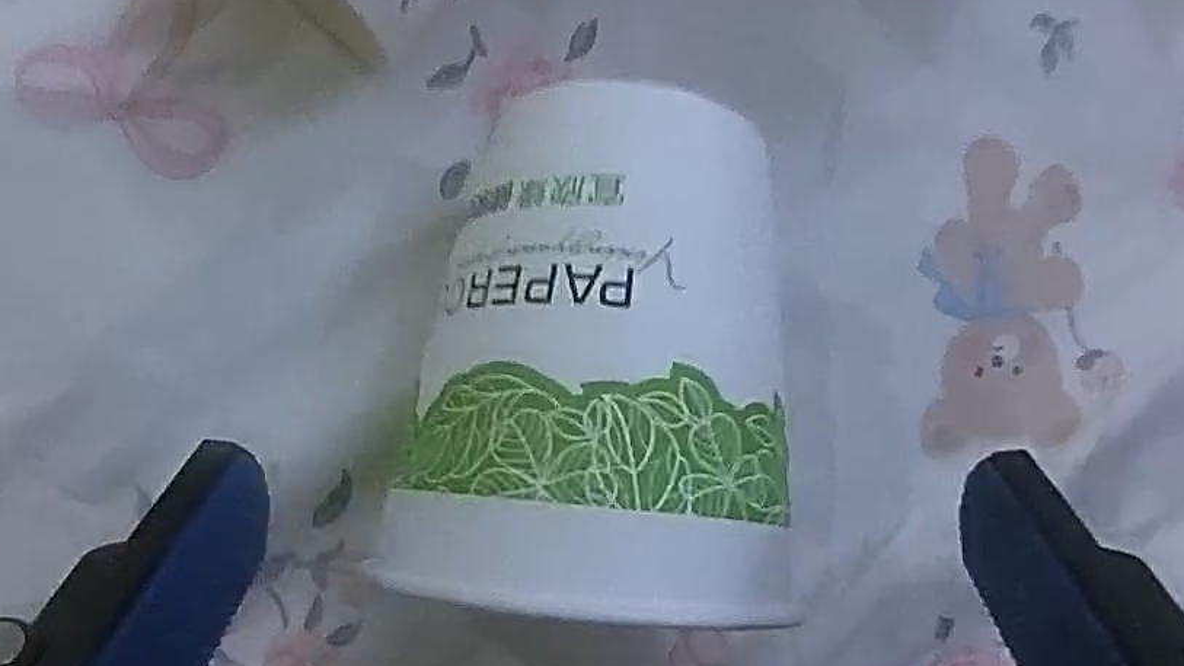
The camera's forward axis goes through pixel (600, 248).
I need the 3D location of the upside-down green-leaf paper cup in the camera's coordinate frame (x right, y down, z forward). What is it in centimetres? -0.1, 2.3, 11.9
